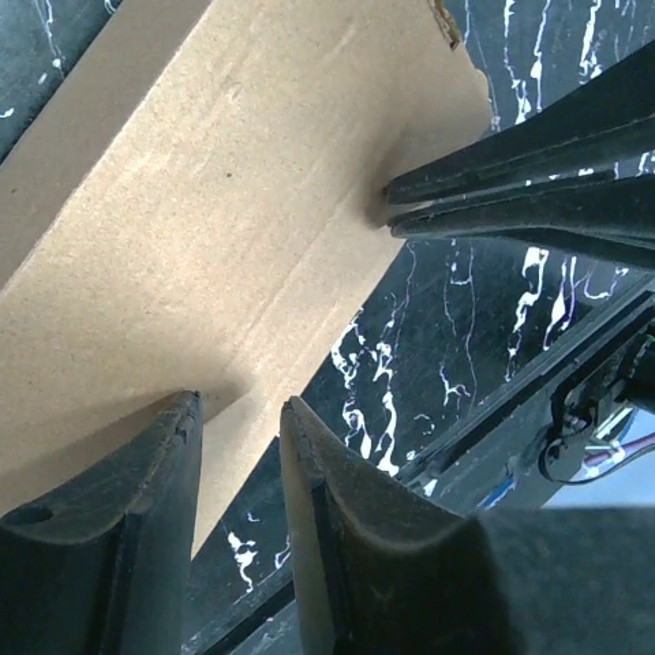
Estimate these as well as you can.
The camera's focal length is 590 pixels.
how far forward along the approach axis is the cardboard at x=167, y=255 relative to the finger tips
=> 1.0 cm or so.
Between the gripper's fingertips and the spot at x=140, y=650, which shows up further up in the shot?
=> In the shot, the gripper's fingertips appear further up.
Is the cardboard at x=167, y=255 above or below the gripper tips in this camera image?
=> The cardboard at x=167, y=255 appears above the gripper tips in the camera image.
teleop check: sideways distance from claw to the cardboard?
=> Around 1.5 cm left.
